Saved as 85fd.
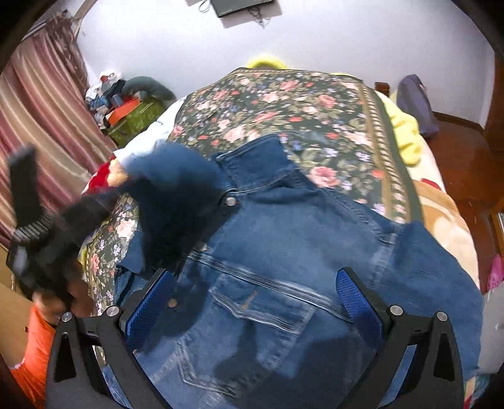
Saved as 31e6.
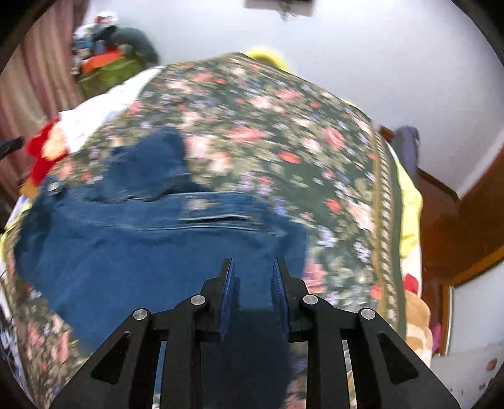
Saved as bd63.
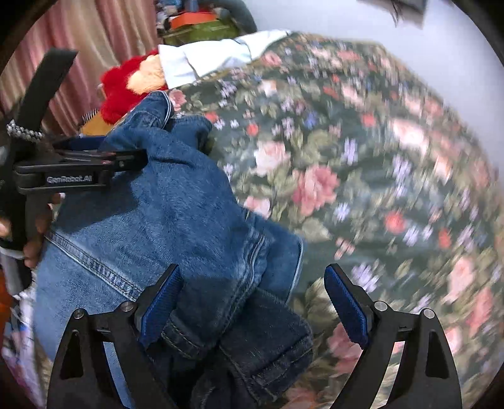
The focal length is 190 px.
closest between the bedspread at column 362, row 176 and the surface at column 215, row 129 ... The bedspread at column 362, row 176
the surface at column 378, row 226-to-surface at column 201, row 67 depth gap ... 20 centimetres
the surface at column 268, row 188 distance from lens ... 21 centimetres
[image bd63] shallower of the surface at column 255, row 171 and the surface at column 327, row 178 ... The surface at column 327, row 178
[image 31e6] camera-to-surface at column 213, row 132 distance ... 29 centimetres
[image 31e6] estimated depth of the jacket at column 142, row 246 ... 21 centimetres
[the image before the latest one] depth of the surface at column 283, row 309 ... 8 centimetres
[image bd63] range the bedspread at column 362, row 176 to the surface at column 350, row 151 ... 3 centimetres
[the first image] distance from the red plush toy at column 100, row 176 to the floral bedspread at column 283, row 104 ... 73 centimetres
